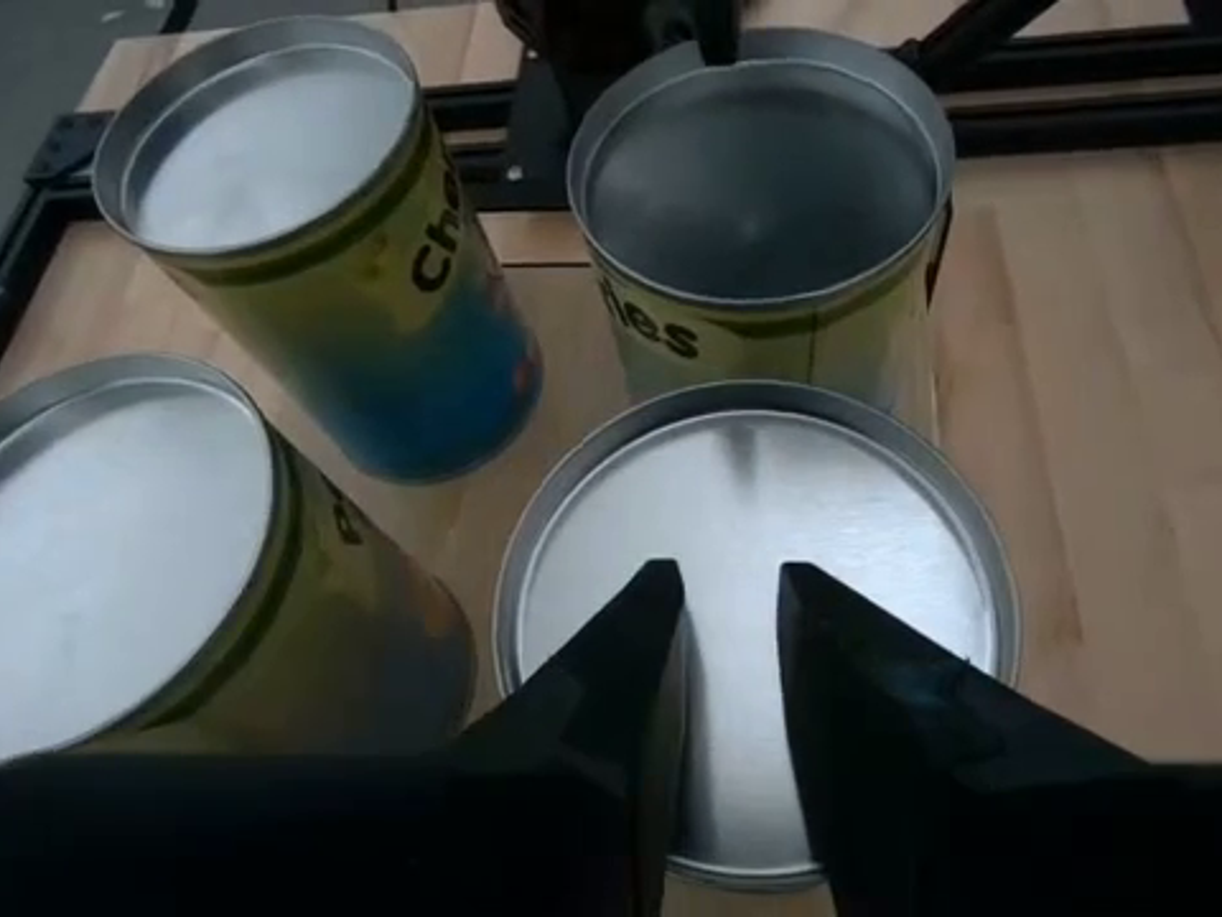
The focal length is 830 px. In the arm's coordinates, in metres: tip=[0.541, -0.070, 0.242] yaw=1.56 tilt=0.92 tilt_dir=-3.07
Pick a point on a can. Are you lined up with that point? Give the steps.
Can: pixel (276, 182)
Where the gripper would land if lowered vertically: (747, 617)
Gap right in the picture ≈ -0.087 m
Gap up in the picture ≈ 0.091 m
Picture right, in the arm's axes = (cos(yaw), sin(yaw)) = (cos(1.56), sin(1.56)) = (0.011, 1.000)
Picture up, in the arm's axes = (-sin(yaw), cos(yaw)) = (-1.000, 0.011)
Move = gap right × picture right + gap up × picture up = -0.087 × (0.011, 1.000) + 0.091 × (-1.000, 0.011) = (-0.092, -0.086) m
Goal = tip + move = (0.541, -0.070) + (-0.092, -0.086) = (0.449, -0.156) m
Distance to move = √((-0.092)² + (-0.086)²) = 0.126 m
Lined up (within 0.02 m)? 0.126 ≥ 0.02, so no
